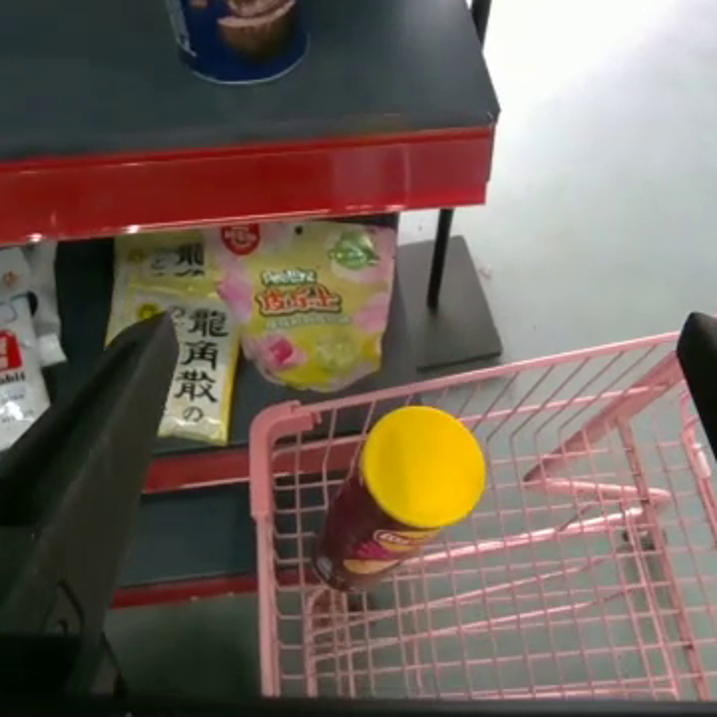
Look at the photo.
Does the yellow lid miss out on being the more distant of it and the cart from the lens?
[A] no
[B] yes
B

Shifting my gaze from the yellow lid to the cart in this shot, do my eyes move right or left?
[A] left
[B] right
B

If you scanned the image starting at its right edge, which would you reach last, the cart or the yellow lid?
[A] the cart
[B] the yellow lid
B

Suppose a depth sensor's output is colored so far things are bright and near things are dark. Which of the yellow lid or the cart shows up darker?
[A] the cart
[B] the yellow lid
B

